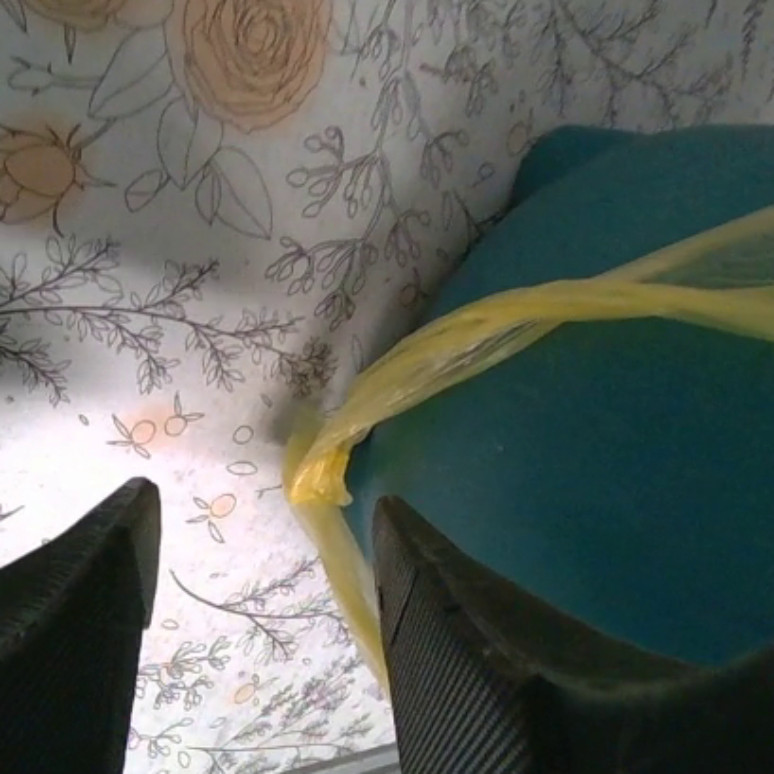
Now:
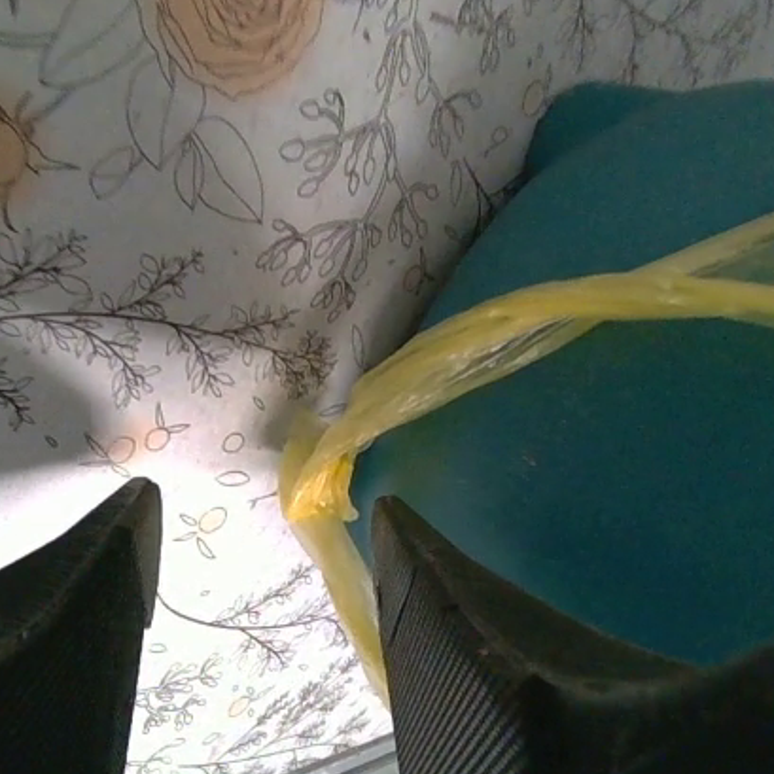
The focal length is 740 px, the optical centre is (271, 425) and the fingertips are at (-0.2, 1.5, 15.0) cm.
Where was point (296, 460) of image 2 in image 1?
[298, 452]
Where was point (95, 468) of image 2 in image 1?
[120, 447]
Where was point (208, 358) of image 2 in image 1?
[221, 356]
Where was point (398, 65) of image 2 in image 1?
[391, 107]
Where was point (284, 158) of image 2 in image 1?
[291, 183]
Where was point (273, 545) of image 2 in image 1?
[279, 536]
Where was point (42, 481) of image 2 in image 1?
[74, 454]
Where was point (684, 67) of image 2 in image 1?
[663, 114]
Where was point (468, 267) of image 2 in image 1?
[454, 284]
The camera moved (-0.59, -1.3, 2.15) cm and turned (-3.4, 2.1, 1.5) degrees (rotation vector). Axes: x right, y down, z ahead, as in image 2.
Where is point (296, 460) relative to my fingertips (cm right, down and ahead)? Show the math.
In image 1: (298, 452)
Lens distortion: small
Without the rotation = (298, 452) rotated by (3.4, -2.1, -1.5) degrees = (271, 408)
Disparity in y = 408 − 460 = -52 px
Pixels from centre = 408 − 425 = -17 px
Depth = (focal length × move down − pixels from centre × move ahead) ÷ disparity = (740 × (-1.3) − (-17) × 2.15) ÷ (-52) = (-962 − (-36.55)) ÷ (-52) = -925.45 ÷ (-52) = 17.8 cm
Right of the camera = (x − centre x) × depth ÷ focal length = (296 − 271) × 17.8 ÷ 740 = 0.6 cm
Down from the camera = (y − centre y) × depth ÷ focal length = (460 − 425) × 17.8 ÷ 740 = 0.8 cm
From the fingertips = (right, down, depth) − fingertips = (0.6, 0.8, 17.8) − (-0.2, 1.5, 15.0) = (0.8, -0.7, 2.8) cm
Would the fingertips close on that exact spot? no
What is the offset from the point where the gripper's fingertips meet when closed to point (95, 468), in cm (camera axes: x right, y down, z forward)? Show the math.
In image 1: (120, 447)
Lens distortion: small
Without the rotation = (120, 447) rotated by (3.4, -2.1, -1.5) degrees = (92, 407)
Disparity in y = 407 − 468 = -61 px
Pixels from centre = 407 − 425 = -18 px
Depth = (focal length × move down − pixels from centre × move ahead) ÷ disparity = (740 × (-1.3) − (-18) × 2.15) ÷ (-61) = (-962 − (-38.7)) ÷ (-61) = -923.3 ÷ (-61) = 15.1 cm
Right of the camera = (x − centre x) × depth ÷ focal length = (95 − 271) × 15.1 ÷ 740 = -3.6 cm
Down from the camera = (y − centre y) × depth ÷ focal length = (468 − 425) × 15.1 ÷ 740 = 0.9 cm
From the fingertips = (right, down, depth) − fingertips = (-3.6, 0.9, 15.1) − (-0.2, 1.5, 15.0) = (-3.4, -0.6, 0.1) cm
Would the fingertips close on that exact spot? maybe
